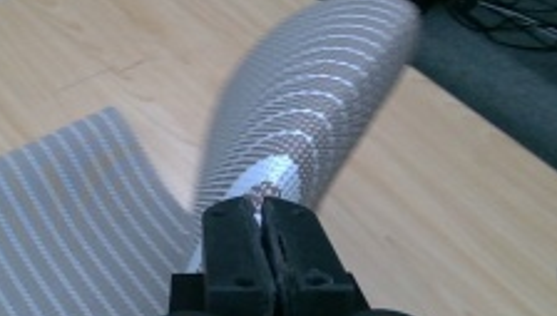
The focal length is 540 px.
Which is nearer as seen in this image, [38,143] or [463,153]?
[38,143]

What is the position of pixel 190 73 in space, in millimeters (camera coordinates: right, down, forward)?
(-81, -76, 494)

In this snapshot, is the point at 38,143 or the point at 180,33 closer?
the point at 38,143

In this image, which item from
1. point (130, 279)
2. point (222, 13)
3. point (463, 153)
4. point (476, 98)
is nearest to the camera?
point (130, 279)

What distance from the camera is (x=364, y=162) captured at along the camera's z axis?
0.461 metres

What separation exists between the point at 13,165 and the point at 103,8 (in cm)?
23.2

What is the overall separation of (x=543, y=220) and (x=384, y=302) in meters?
0.168

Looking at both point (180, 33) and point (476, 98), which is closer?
point (180, 33)

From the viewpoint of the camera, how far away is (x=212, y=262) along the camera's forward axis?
0.083 metres

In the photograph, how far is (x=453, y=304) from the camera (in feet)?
1.275

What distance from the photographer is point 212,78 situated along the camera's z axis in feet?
1.621

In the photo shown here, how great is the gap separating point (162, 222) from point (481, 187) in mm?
264

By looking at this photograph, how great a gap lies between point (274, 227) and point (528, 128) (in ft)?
5.402

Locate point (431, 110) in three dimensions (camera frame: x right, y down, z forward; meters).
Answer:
(0.137, -0.042, 0.522)

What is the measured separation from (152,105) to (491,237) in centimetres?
29.1

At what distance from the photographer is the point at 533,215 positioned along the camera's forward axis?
1.509 feet

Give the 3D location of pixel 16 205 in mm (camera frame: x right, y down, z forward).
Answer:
(-180, 32, 350)

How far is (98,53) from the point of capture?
0.489 metres

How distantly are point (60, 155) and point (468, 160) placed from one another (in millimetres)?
337

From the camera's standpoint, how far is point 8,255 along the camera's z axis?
0.335 metres

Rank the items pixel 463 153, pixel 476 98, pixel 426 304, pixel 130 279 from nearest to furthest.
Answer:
pixel 130 279
pixel 426 304
pixel 463 153
pixel 476 98

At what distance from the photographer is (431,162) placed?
47.7 centimetres

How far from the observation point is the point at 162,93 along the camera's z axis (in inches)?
18.54
